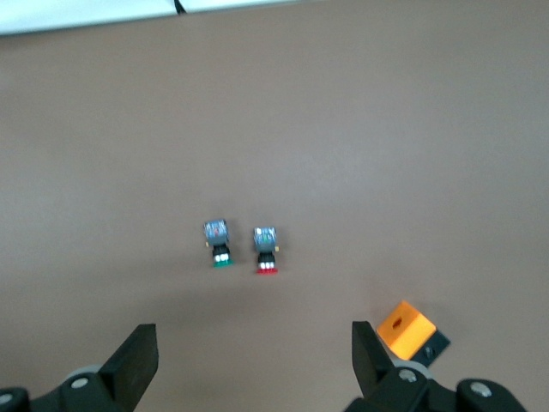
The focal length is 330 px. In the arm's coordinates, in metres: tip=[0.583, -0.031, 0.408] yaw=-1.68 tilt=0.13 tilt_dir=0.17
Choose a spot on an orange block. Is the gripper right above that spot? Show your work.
Orange block: pixel (407, 330)
Spot straight below the gripper: (276, 246)
Offset right in the picture ≈ 0.197 m
Offset up in the picture ≈ -0.125 m
Picture right, in the arm's axes = (cos(yaw), sin(yaw)) = (cos(-1.68), sin(-1.68)) = (-0.109, -0.994)
Picture up, in the arm's axes = (-sin(yaw), cos(yaw)) = (0.994, -0.109)
Move = offset right * picture right + offset up * picture up = 0.197 * (-0.109, -0.994) + (-0.125) * (0.994, -0.109) = (-0.146, -0.182) m
New position = tip + move = (0.583, -0.031) + (-0.146, -0.182) = (0.437, -0.213) m
Length of the move = sqrt((-0.146)^2 + (-0.182)^2) = 0.233 m
Lined up (within 0.02 m)? 0.233 >= 0.02, so no
